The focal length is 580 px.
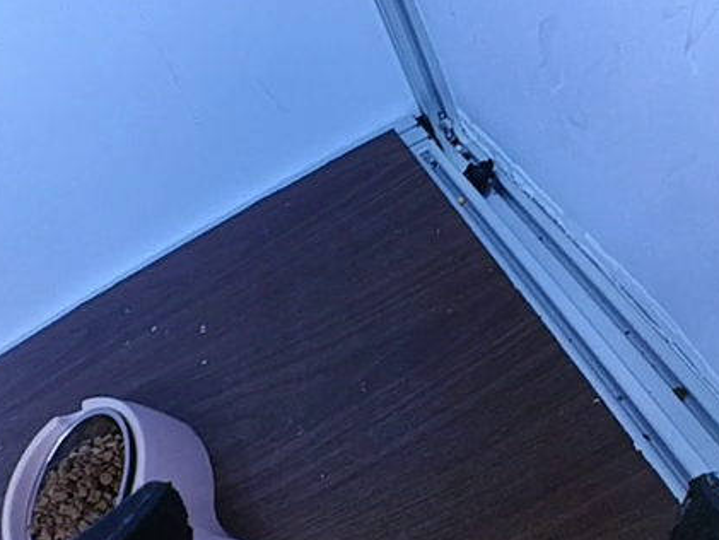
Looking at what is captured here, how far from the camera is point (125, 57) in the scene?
464 mm

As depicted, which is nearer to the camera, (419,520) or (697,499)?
(697,499)

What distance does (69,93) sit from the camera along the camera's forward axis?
467 millimetres

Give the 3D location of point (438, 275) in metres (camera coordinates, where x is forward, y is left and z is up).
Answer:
(0.387, -0.053, -0.004)

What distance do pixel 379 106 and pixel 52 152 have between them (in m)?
0.326

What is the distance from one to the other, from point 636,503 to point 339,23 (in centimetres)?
45.2

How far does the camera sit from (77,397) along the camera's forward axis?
0.458 metres

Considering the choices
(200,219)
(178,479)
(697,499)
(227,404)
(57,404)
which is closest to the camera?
(697,499)

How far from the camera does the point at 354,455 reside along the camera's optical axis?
0.320 m

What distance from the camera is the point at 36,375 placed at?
0.510 m

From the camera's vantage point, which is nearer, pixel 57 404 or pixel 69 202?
pixel 57 404

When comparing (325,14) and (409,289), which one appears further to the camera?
(325,14)

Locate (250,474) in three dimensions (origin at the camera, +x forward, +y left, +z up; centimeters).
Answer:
(34.0, 6.8, -12.6)

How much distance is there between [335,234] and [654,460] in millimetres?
298

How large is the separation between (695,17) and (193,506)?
0.345 metres

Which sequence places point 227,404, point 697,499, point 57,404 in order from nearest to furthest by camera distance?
point 697,499 < point 227,404 < point 57,404

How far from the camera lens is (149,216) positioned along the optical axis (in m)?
0.557

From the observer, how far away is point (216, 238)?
1.761 feet

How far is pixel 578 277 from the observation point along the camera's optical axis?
363 millimetres

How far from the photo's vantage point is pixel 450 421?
0.310 meters

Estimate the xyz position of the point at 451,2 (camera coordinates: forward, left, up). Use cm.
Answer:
(39.2, -6.6, 19.7)

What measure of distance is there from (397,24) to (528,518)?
0.421 metres

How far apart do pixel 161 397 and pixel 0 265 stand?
0.913 ft
